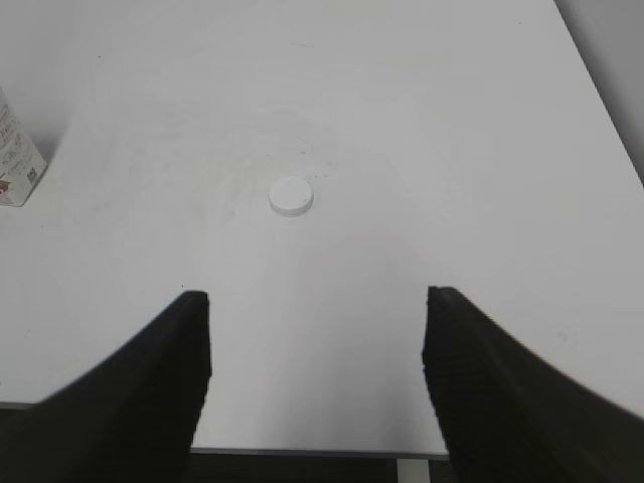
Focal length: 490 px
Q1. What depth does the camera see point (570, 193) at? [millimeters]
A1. 452

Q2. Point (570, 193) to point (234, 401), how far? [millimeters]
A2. 341

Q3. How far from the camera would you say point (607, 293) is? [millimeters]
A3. 392

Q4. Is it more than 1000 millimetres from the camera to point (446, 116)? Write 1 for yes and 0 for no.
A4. 0

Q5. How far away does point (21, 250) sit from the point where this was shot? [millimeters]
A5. 403

